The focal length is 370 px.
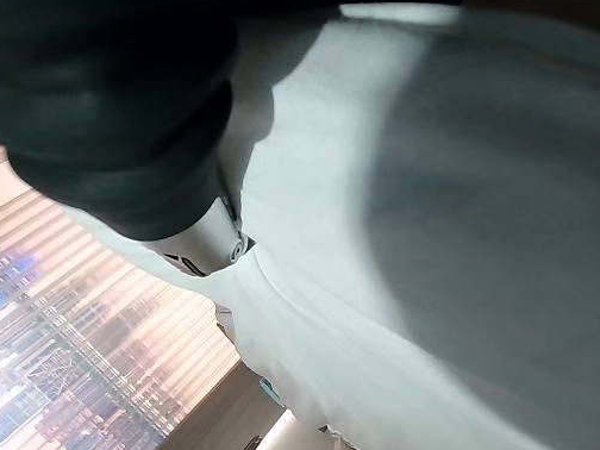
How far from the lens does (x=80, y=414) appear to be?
4.019ft

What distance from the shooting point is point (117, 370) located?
1309mm

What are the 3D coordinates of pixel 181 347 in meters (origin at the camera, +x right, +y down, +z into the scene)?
(-0.472, 0.487, 1.446)

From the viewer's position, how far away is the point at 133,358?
4.408 ft

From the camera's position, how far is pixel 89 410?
1.244 m

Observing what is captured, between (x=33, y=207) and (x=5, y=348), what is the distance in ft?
1.527

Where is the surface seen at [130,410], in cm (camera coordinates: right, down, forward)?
(-62.5, 68.3, 131.6)

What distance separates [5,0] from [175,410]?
1.573 metres

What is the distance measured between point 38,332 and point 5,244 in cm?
31.0

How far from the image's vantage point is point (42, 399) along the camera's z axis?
1169 mm

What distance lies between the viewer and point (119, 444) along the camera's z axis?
1.279 meters

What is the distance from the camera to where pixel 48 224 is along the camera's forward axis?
4.027 feet

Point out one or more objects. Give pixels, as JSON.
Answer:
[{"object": "pillow cloth", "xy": [479, 236]}]

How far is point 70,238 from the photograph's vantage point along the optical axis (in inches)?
49.81
